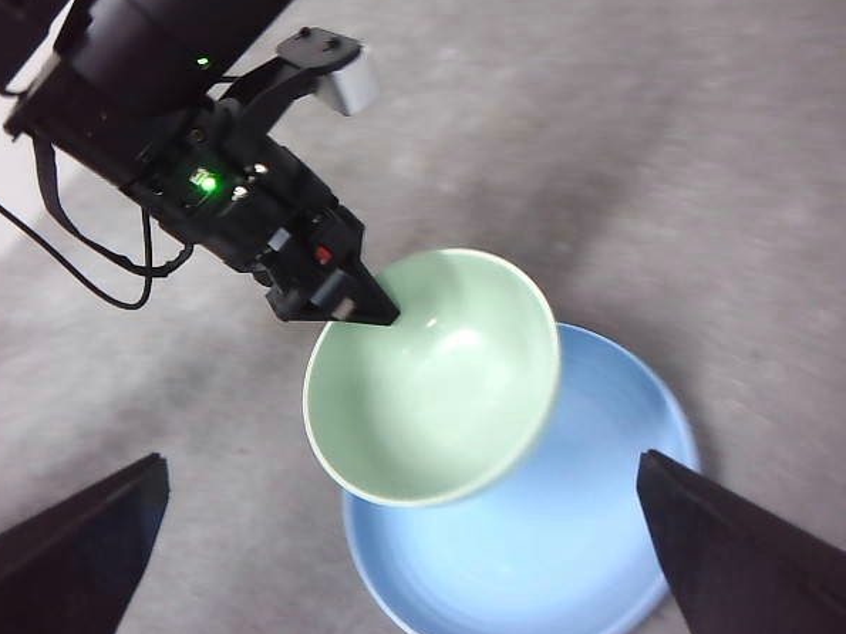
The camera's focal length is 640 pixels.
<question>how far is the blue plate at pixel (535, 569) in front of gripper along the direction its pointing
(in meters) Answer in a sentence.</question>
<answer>Projected onto the approach axis, the distance from the fingertips to the blue plate at pixel (535, 569) comes to 0.176 m.</answer>
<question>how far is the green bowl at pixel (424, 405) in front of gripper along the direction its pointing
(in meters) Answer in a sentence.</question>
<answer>Projected onto the approach axis, the distance from the fingertips to the green bowl at pixel (424, 405) comes to 0.217 m.</answer>
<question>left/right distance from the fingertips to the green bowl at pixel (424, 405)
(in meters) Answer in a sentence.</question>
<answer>Lining my fingers up with the green bowl at pixel (424, 405) takes a sideways move of 0.012 m right.</answer>
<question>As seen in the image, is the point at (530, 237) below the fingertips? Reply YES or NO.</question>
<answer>NO.</answer>
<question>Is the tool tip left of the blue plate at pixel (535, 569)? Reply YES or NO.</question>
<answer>YES</answer>
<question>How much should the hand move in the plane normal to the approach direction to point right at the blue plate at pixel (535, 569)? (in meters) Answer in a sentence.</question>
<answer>The in-plane displacement from the gripper axis to the blue plate at pixel (535, 569) amounts to 0.072 m right and 0.184 m down.</answer>
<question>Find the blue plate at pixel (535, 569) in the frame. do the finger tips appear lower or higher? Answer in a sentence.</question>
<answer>In the frame, the finger tips appear higher than the blue plate at pixel (535, 569).</answer>
